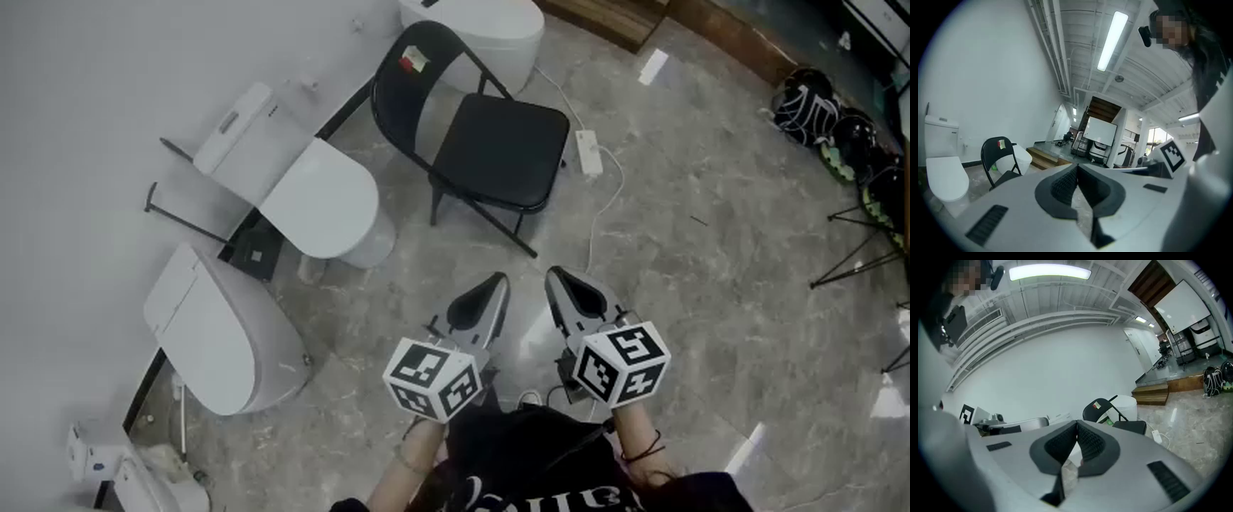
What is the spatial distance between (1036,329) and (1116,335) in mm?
2574

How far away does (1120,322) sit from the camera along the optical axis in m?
2.491

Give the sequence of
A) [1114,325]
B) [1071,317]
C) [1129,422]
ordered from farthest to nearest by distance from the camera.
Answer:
[1114,325] > [1071,317] > [1129,422]

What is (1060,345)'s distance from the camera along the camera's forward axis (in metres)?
1.647

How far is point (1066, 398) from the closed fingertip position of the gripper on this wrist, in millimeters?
1428

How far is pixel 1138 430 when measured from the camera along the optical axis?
520 mm

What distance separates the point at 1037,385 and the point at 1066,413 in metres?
0.797

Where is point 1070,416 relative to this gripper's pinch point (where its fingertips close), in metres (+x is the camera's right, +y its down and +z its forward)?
(-0.073, 0.455, 1.027)

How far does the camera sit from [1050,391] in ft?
4.748

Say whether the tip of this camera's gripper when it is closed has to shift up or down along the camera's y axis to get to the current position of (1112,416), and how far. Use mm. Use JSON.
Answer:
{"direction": "down", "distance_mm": 542}

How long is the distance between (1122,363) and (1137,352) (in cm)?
136.2

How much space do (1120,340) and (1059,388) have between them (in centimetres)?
270.4

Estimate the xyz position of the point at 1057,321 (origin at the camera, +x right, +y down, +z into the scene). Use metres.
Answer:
(-0.412, -1.454, 1.401)

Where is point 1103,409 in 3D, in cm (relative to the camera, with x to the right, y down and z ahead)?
(32.7, 29.1, 81.6)

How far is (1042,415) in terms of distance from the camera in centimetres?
133.2

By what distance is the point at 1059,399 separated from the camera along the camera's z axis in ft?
4.814

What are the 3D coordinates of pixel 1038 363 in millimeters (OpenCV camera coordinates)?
(-795, -460, 1473)

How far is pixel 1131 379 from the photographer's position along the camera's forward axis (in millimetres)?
2034

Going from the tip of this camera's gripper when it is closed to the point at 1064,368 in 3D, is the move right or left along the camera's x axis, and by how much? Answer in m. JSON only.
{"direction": "left", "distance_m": 0.231}

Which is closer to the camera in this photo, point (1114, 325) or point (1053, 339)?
point (1053, 339)

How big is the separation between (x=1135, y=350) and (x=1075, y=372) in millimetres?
2776

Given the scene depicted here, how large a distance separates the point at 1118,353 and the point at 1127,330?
1.839 m

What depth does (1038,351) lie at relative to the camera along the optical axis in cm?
150.6

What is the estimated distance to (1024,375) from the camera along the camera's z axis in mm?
1359

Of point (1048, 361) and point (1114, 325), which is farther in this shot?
point (1114, 325)

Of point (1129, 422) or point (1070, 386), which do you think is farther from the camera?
point (1070, 386)

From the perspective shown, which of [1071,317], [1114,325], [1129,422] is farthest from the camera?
[1114,325]
